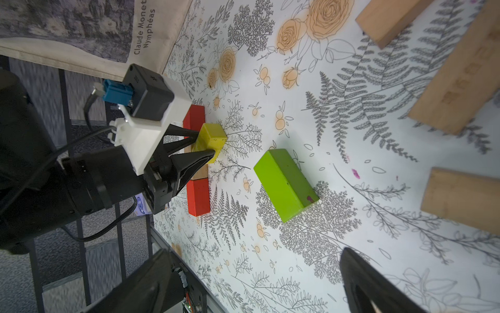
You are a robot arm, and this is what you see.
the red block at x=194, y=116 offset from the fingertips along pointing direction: 9.1 in
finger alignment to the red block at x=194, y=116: 4.0 in left, then 0.5 in up
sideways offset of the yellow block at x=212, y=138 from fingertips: 2.3 in left
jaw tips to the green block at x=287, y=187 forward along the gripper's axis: 2.7 in
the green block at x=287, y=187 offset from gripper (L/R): 1.2 in right
